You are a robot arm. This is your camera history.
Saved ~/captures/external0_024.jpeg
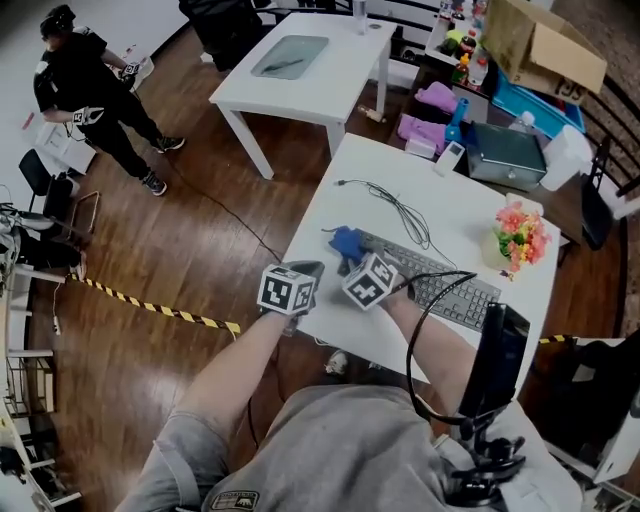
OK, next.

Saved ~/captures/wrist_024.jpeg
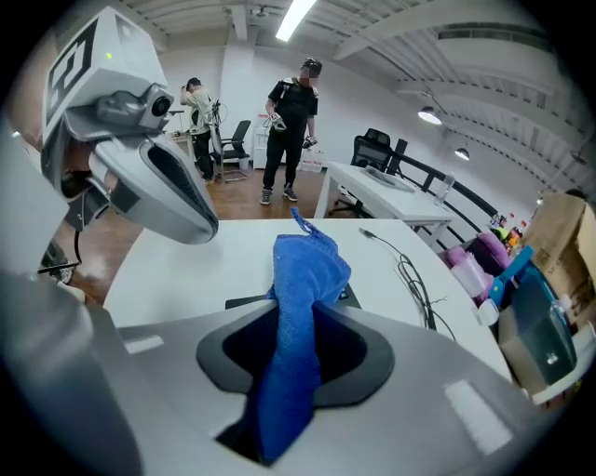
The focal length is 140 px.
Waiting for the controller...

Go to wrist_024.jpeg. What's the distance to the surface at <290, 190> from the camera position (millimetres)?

1884 millimeters.

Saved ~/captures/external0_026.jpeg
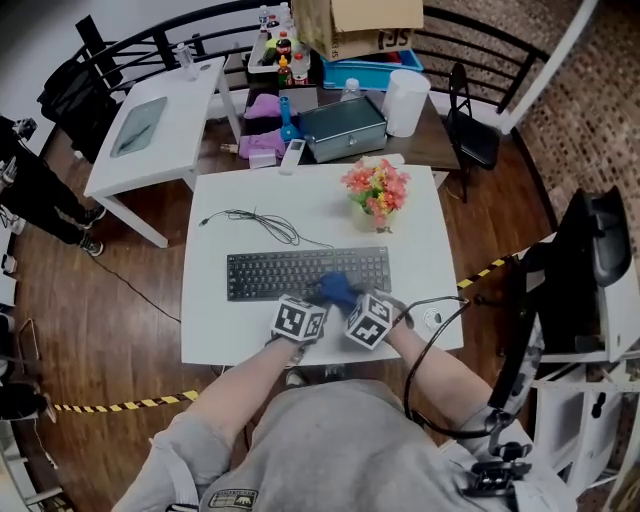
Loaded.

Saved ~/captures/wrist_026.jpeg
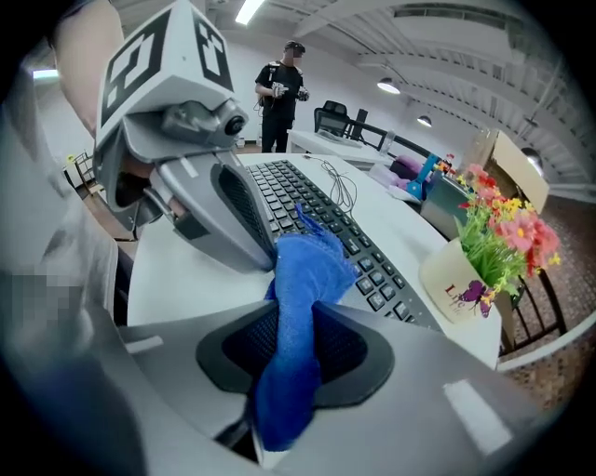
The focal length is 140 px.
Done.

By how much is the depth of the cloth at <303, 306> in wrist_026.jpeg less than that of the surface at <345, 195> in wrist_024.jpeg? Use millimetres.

1947 millimeters.

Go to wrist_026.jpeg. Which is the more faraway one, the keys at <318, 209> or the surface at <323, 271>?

The keys at <318, 209>.

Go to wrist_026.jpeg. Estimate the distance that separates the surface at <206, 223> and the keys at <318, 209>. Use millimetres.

156 millimeters.

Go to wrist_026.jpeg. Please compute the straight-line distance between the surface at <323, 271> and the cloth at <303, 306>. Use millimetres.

34 millimeters.

